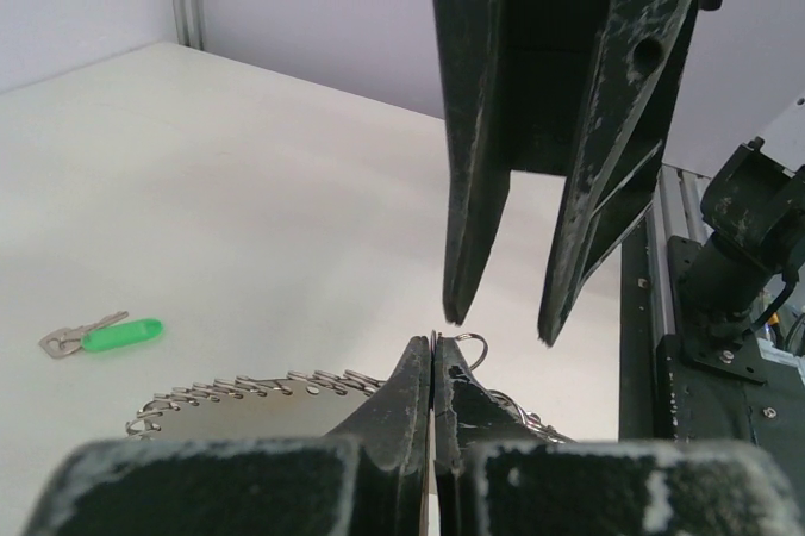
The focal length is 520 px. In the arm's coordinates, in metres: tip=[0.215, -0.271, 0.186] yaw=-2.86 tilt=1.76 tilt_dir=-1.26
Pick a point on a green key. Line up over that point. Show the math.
Green key: pixel (110, 337)
Where the gripper would land: below the image
Error right in the image ≈ -0.194 m
Error up in the image ≈ 0.139 m
Image right, in the arm's axes = (cos(yaw), sin(yaw)) = (cos(-2.86), sin(-2.86)) = (-0.961, -0.278)
Image up, in the arm's axes = (-sin(yaw), cos(yaw)) = (0.278, -0.961)
Move = error right × image right + error up × image up = -0.194 × (-0.961, -0.278) + 0.139 × (0.278, -0.961) = (0.225, -0.080) m
Target = tip + move = (0.215, -0.271) + (0.225, -0.080) = (0.440, -0.351) m
Distance to move = √(0.225² + (-0.080)²) = 0.239 m
Lined up already (within 0.02 m)? 0.239 ≥ 0.02, so no
